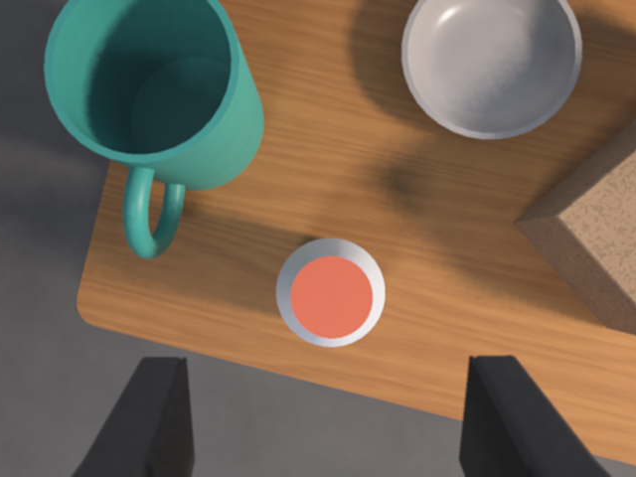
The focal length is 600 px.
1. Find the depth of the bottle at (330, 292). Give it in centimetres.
22.0
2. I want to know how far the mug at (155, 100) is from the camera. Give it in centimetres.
31.6
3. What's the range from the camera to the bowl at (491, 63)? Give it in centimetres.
31.7
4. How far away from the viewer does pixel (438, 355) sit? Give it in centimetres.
31.7
